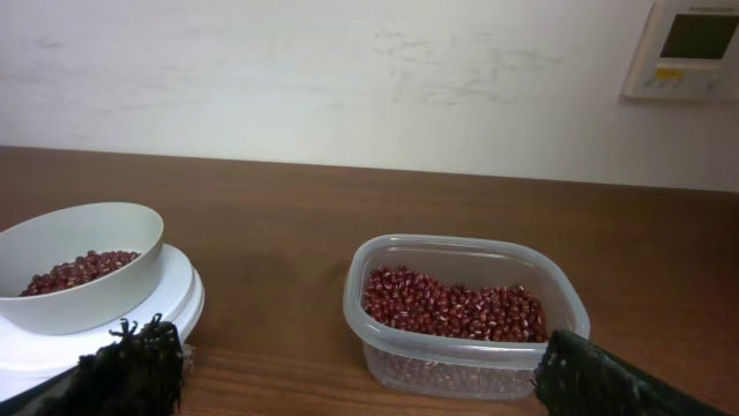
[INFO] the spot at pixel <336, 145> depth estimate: 613 mm
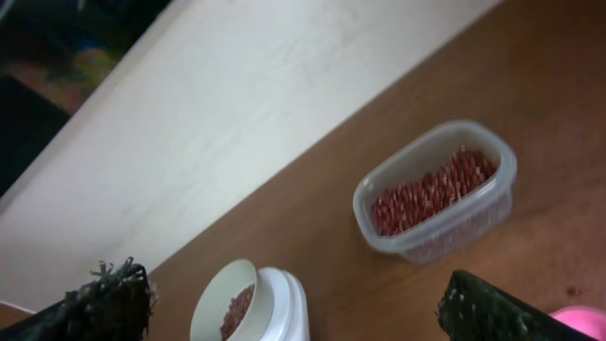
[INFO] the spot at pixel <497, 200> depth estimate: 280 mm
